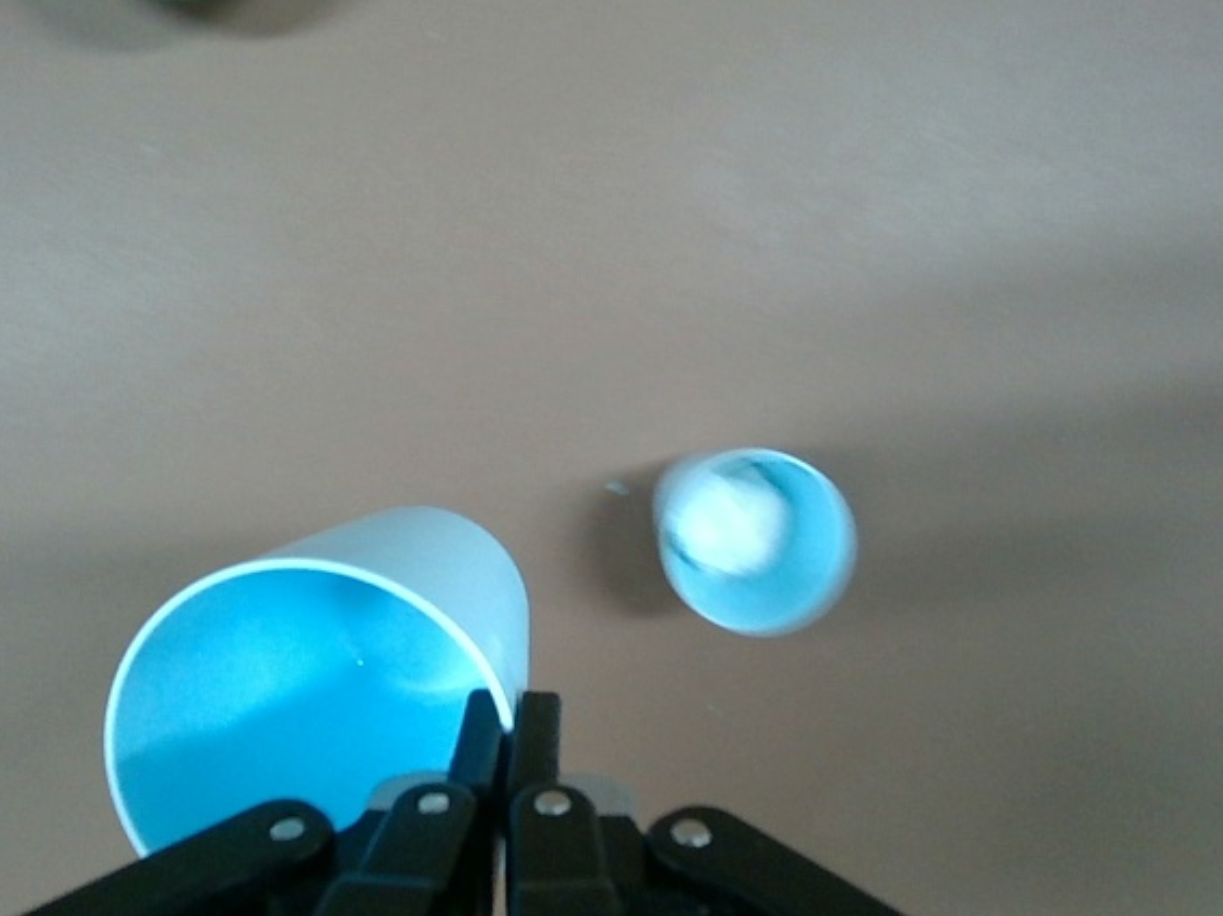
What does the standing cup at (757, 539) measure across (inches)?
3.5 in.
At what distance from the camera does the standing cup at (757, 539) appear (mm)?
401 mm.
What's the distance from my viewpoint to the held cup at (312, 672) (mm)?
202 mm.
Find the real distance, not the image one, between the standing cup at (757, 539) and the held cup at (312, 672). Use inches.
9.9 in.
